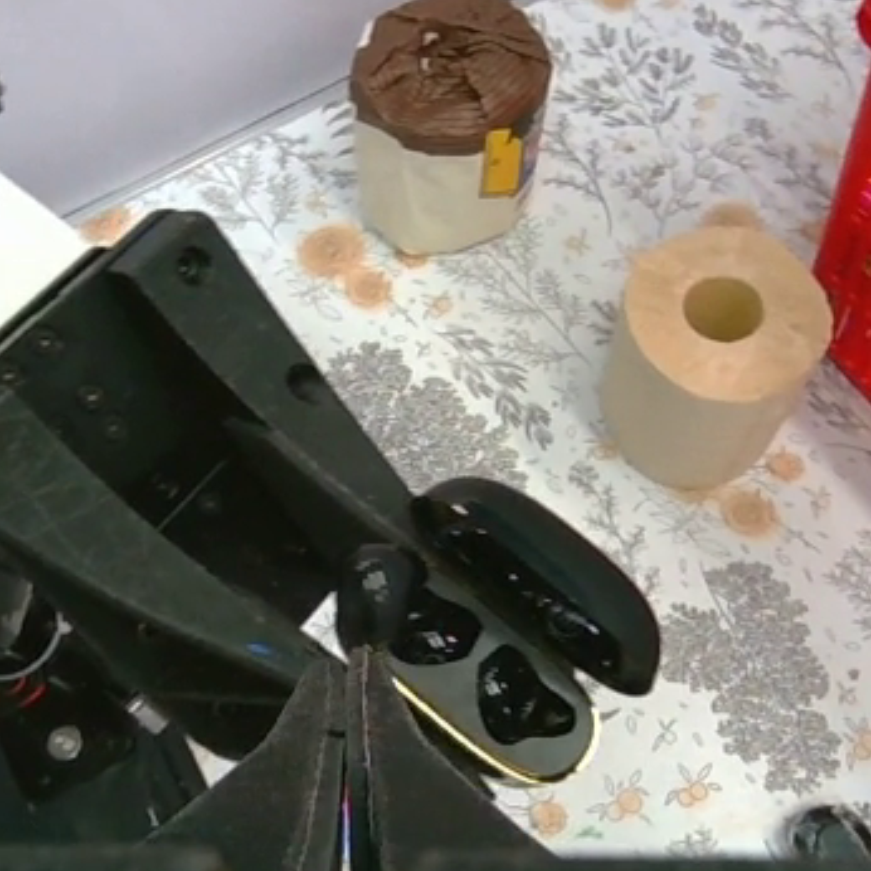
(1) Width across the tan tape roll at (723,333), please.
[1] 0.367m [2] 0.703m [3] 0.192m [4] 0.100m
Solution: 4
(2) What's your best estimate of how long the tan tape roll at (723,333) is?
[1] 0.014m [2] 0.030m [3] 0.141m [4] 0.065m
Solution: 3
